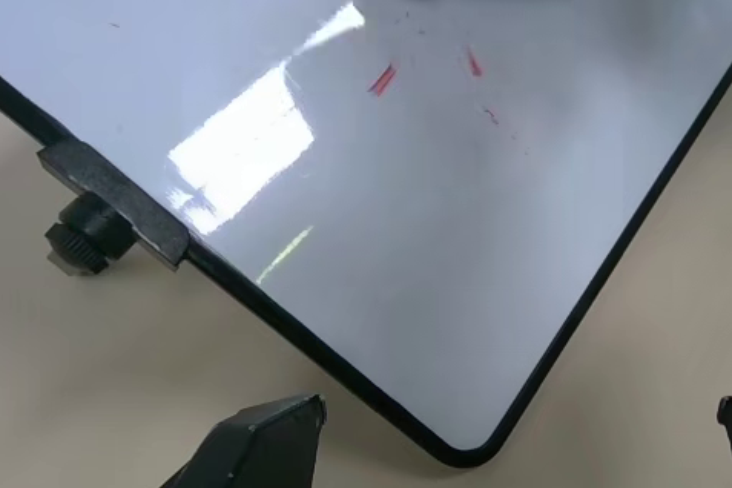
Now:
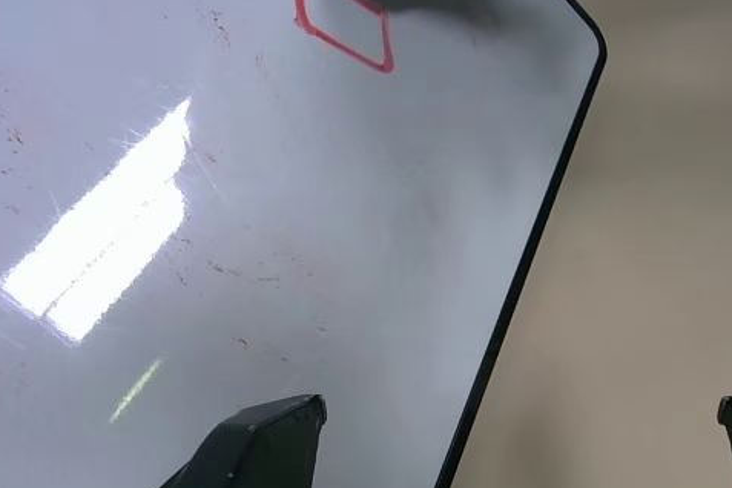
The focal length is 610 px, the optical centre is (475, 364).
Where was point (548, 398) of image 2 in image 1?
[696, 249]
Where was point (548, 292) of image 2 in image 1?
[715, 159]
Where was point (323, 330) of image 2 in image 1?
[518, 134]
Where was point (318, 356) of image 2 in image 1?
[511, 154]
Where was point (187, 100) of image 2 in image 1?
out of view
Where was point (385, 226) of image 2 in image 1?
[585, 58]
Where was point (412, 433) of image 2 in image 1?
[574, 241]
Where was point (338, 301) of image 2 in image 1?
[535, 112]
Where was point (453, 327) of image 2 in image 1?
[626, 163]
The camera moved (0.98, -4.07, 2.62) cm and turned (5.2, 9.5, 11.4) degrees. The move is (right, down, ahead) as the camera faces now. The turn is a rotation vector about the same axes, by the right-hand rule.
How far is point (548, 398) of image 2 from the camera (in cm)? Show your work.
Same point in image 1: (696, 249)
Lens distortion: small
Without the rotation = (696, 249) rotated by (-5.2, -9.5, -11.4) degrees = (565, 280)
Disparity in y = 280 − 398 = -118 px
Pixels from centre = 280 − 364 = -84 px
Depth = (focal length × move down − pixels from centre × move ahead) ÷ disparity = (610 × (-4.07) − (-84) × 2.62) ÷ (-118) = (-2482.7 − (-220.08)) ÷ (-118) = -2262.62 ÷ (-118) = 19.2 cm
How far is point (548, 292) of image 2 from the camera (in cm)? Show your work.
Same point in image 1: (715, 159)
Lens distortion: small
Without the rotation = (715, 159) rotated by (-5.2, -9.5, -11.4) degrees = (564, 196)
Disparity in y = 196 − 292 = -96 px
Pixels from centre = 196 − 364 = -168 px
Depth = (focal length × move down − pixels from centre × move ahead) ÷ disparity = (610 × (-4.07) − (-168) × 2.62) ÷ (-96) = (-2482.7 − (-440.16)) ÷ (-96) = -2042.54 ÷ (-96) = 21.3 cm
